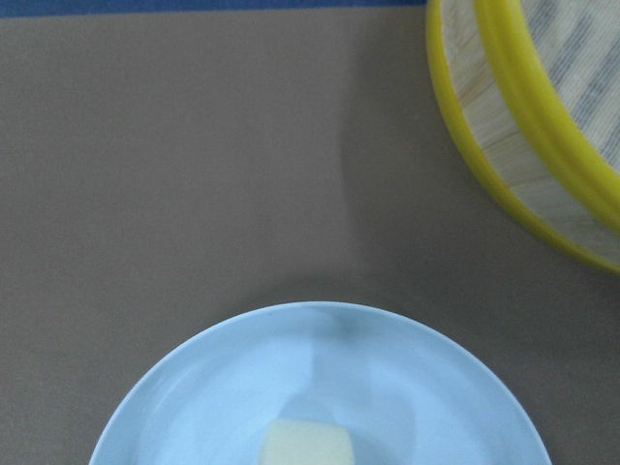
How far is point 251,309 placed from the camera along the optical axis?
0.622 feet

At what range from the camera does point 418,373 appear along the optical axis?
0.592 feet

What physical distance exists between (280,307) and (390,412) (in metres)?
0.065

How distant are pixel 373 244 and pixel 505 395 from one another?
76mm

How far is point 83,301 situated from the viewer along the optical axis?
0.191 meters

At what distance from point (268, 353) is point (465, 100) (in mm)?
125

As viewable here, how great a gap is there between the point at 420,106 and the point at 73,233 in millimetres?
156

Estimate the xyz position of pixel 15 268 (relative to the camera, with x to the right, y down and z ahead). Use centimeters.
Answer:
(-12.5, 1.5, 19.1)

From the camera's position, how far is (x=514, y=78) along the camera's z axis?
145 mm

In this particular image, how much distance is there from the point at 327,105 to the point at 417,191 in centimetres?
5.2

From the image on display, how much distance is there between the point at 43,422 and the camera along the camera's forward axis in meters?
0.191

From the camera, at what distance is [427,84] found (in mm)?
188

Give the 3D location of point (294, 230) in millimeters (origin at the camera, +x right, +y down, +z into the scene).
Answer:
(-6, -2, 189)

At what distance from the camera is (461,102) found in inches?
6.82

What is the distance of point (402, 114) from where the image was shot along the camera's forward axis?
0.189 m

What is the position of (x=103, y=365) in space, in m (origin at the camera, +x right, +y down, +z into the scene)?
(-0.088, 0.056, 0.191)

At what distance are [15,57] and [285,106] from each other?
118 mm

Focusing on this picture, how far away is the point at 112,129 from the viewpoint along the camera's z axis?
19.0cm
